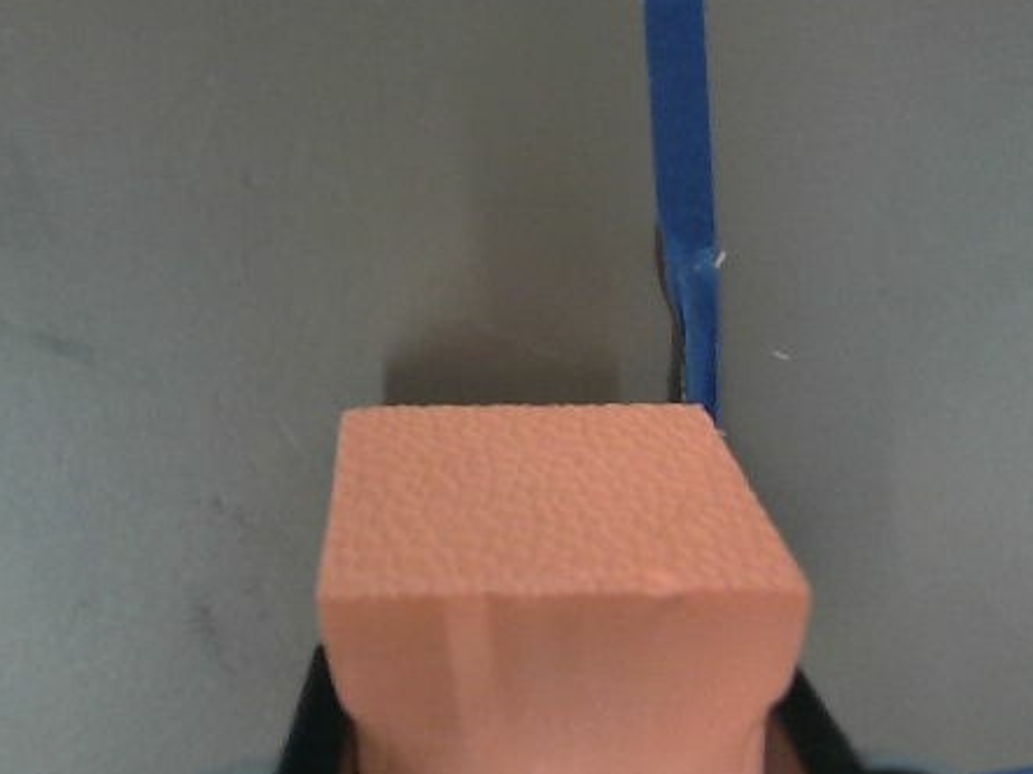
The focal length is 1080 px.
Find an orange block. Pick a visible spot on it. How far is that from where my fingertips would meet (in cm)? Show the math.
Where the fingertips would meet: pixel (547, 698), depth: about 16.0 cm
Orange block: pixel (563, 597), depth: about 13.8 cm
Forward = object depth - fingertip depth = 13.8 - 16.0 = -2.2 cm
Right of the fingertips: about 0.0 cm
Down from the fingertips: about -2.1 cm
Straight-line distance = sqrt(forward^2 + right^2 + down^2) = sqrt((-2.2)^2 + 0.0^2 + (-2.1)^2) = 3.0 cm
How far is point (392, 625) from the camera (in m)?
0.136
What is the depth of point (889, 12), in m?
0.179
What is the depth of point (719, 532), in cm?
15.2
